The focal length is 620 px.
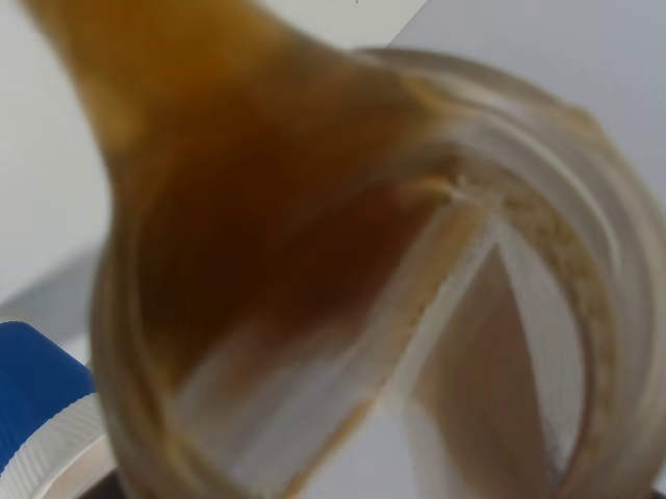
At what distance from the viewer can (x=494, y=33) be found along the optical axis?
0.59 meters

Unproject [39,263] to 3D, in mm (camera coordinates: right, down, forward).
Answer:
(-137, 5, 298)

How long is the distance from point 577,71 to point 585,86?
17 mm

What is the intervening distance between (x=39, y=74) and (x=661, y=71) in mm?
511

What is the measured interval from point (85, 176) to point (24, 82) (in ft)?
0.22

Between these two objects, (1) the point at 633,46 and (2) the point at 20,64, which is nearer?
(2) the point at 20,64

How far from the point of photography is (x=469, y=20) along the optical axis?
0.60m

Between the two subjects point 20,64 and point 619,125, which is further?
point 619,125

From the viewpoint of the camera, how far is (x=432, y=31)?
1.902 ft

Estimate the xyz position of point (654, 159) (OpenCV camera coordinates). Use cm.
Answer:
(27.0, -7.9, 53.0)

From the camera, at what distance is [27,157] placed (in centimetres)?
25.0

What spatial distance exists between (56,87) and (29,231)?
72 mm

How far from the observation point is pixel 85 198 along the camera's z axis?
0.977ft

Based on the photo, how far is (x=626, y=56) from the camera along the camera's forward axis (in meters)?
0.56

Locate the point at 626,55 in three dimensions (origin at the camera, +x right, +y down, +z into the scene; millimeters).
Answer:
(261, -174, 557)

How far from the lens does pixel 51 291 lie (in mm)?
318

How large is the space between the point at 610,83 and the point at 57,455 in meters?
0.52

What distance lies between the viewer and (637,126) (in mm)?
541

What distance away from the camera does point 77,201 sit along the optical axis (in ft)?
0.97

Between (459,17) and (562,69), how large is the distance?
0.11 m
